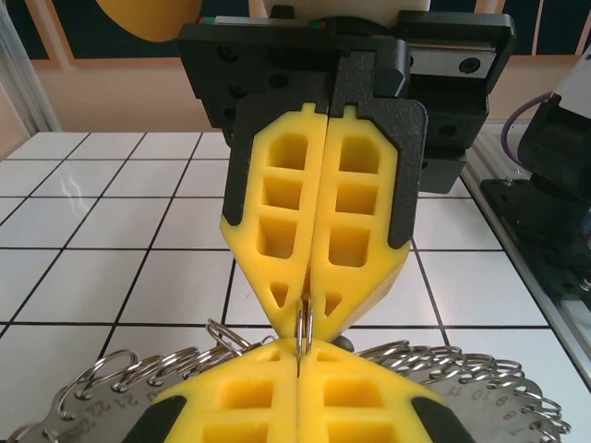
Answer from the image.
dist point [23, 170] to point [28, 345]?
A. 34.4 cm
B. 57.5 cm
C. 20.6 cm
A.
Distance, point [542, 241] to point [488, 338]?
A. 21.5 cm
B. 30.5 cm
C. 15.2 cm
C.
Depth-wise, which is further back, point [134, 223] or point [462, 98]?
A. point [134, 223]
B. point [462, 98]
A.
